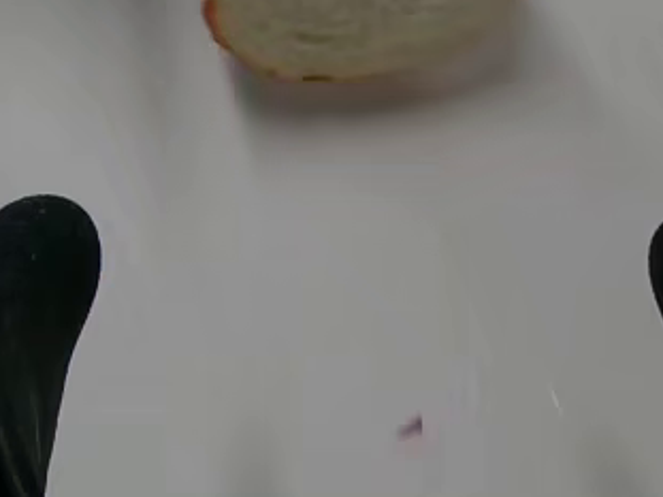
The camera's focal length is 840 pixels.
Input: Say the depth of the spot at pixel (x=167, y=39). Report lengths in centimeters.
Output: About 28.1 cm
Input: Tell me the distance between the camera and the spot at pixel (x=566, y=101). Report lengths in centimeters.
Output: About 26.7 cm
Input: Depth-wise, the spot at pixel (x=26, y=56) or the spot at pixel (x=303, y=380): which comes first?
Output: The spot at pixel (x=303, y=380)
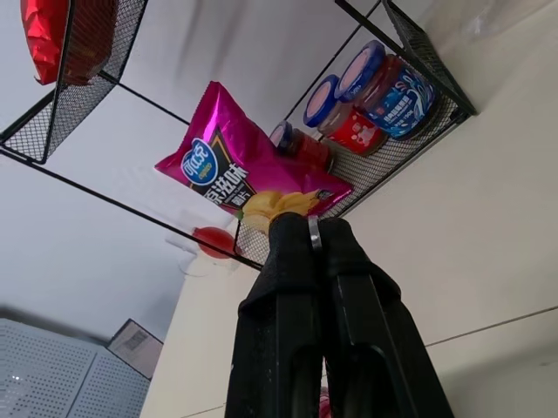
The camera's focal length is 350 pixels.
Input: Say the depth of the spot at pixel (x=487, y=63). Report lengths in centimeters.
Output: About 29.4 cm
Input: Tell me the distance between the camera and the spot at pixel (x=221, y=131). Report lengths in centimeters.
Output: About 35.8 cm
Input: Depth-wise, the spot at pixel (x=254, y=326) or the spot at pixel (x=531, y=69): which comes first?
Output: The spot at pixel (x=254, y=326)
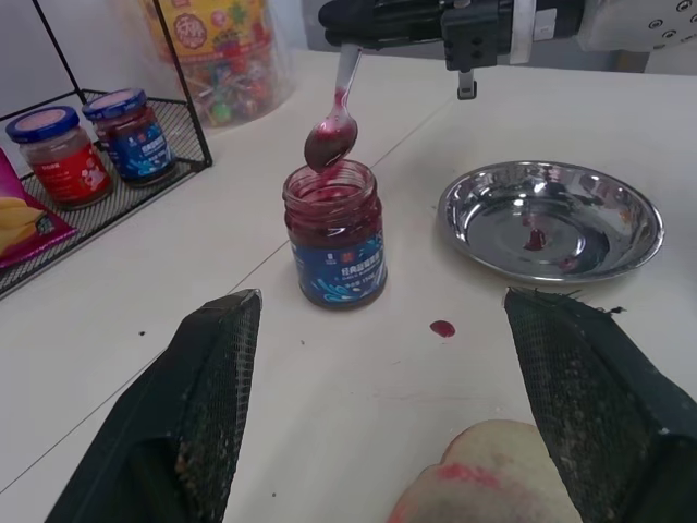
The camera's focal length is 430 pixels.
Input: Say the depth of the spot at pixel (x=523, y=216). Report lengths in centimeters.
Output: About 32.3 cm
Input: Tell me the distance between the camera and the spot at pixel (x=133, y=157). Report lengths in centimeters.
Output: About 41.9 cm
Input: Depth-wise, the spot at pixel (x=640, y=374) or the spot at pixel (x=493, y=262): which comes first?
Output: The spot at pixel (x=640, y=374)
